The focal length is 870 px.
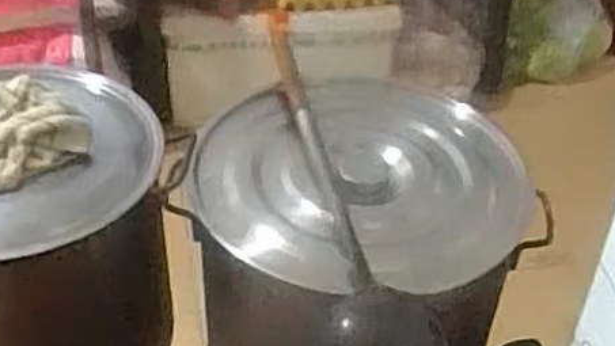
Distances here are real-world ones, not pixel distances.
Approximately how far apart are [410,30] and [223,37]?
0.484m

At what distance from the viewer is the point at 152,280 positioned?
0.852 meters

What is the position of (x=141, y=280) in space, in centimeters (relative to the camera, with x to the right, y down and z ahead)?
(-16.0, 10.4, 85.0)

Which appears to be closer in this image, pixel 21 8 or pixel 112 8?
pixel 21 8

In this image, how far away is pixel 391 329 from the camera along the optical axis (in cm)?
94.2

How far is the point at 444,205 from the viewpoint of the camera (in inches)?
40.48

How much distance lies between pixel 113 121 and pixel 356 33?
128.2 centimetres

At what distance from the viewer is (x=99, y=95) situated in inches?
40.43

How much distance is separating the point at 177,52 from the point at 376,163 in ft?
3.928

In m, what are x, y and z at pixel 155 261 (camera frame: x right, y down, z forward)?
(-0.151, 0.088, 0.871)

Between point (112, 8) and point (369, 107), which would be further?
point (112, 8)

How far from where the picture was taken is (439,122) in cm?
110.6

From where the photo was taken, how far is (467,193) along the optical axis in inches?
41.42

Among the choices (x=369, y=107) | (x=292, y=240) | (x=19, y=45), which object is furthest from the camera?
(x=19, y=45)

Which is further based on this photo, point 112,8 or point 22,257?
point 112,8

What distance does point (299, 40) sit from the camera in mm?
2193

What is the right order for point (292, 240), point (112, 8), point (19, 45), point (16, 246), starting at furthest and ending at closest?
point (112, 8), point (19, 45), point (292, 240), point (16, 246)

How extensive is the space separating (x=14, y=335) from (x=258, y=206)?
1.009ft

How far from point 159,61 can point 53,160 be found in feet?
4.370

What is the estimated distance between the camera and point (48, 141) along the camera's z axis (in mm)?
912

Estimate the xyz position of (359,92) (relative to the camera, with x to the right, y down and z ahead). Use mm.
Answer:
(69, -106, 1149)

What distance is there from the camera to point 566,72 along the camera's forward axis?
236.7 centimetres

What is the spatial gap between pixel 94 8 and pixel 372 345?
1.413m
